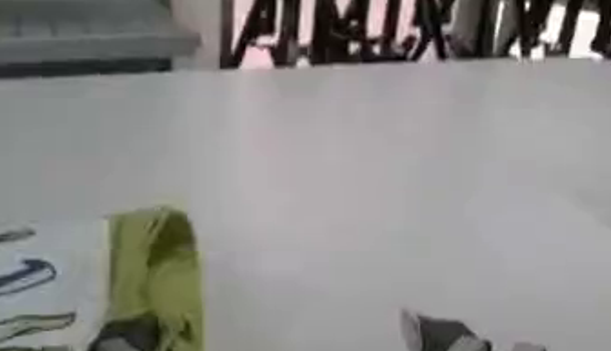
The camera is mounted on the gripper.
> Which one is less deep in the scene, point x=35, y=159 or point x=213, y=304?
point x=213, y=304
> Which is the more distant of point x=586, y=324 and point x=51, y=86?
point x=51, y=86
> Which one is farther, camera-wise: point x=135, y=97 or point x=31, y=166?
point x=135, y=97
> Between point x=35, y=159 and point x=51, y=86, what's the distance, in cm? Number only.
17.0
